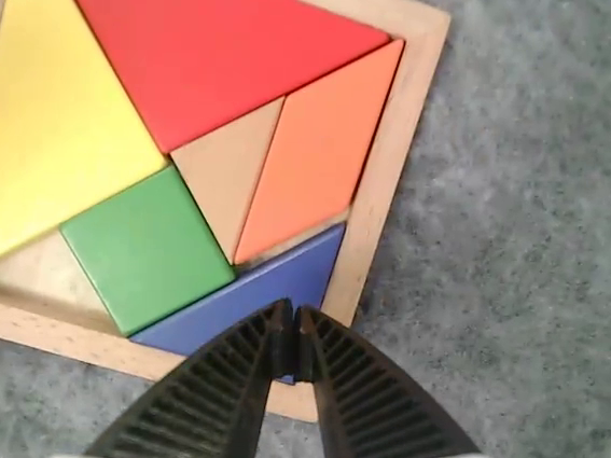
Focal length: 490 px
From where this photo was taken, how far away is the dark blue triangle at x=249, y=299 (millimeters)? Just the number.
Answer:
141
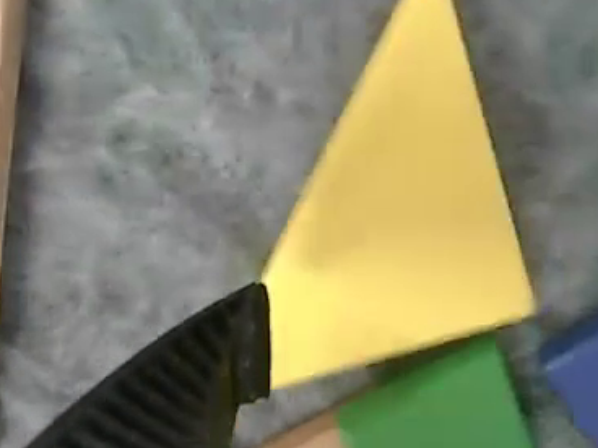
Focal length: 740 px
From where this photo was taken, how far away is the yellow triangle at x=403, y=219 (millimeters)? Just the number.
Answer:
134
